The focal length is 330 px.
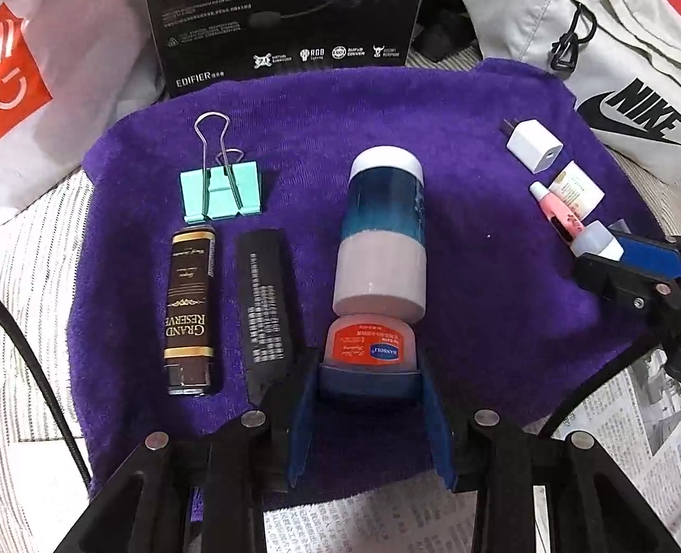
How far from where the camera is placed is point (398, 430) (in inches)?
4.72

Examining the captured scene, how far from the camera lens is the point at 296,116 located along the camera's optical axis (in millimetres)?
185

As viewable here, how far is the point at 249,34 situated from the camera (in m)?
0.189

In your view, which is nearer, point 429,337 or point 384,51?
point 429,337

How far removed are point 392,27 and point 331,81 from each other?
0.105 metres

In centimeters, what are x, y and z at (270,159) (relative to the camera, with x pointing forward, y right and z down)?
(18.1, -4.2, -6.8)

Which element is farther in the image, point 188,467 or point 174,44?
point 174,44

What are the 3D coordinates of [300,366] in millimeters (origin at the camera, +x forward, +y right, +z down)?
(106, -14, 30)

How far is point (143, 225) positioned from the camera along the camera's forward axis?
0.148 meters

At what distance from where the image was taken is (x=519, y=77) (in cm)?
19.7

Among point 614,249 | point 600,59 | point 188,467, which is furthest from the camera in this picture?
point 600,59

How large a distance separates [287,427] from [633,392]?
199mm

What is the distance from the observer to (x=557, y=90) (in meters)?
0.189

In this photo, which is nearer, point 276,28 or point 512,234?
point 512,234

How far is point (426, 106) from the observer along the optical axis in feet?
0.652

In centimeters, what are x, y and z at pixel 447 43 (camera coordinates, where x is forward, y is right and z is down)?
(25.8, 10.3, -23.8)

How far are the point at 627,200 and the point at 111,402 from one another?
313 millimetres

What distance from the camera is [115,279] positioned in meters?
0.123

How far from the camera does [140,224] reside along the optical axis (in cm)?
14.7

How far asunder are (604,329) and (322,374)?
0.527 feet

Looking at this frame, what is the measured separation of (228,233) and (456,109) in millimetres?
176

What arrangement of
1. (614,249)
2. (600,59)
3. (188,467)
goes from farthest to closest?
(600,59)
(614,249)
(188,467)
